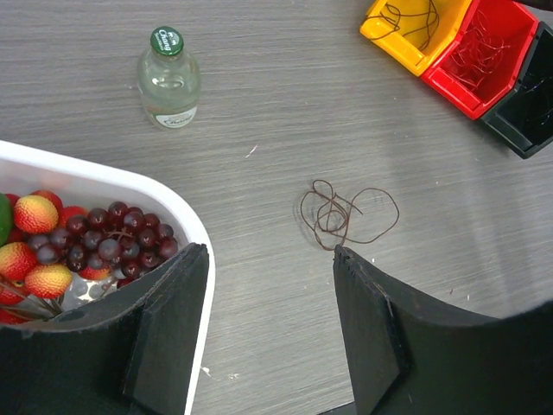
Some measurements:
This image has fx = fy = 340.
Which way the red plastic bin seen at (504, 22) moves to reach the yellow bin seen at (402, 36), left or right in the image: left.
The move from the green cap seen at (166, 41) to the red plastic bin seen at (504, 22) in camera left/right, up/down and forward/back is 47 cm to the right, 17 cm up and 27 cm forward.
toward the yellow bin seen at (402, 36), the camera-relative depth direction for the green cap seen at (166, 41): farther
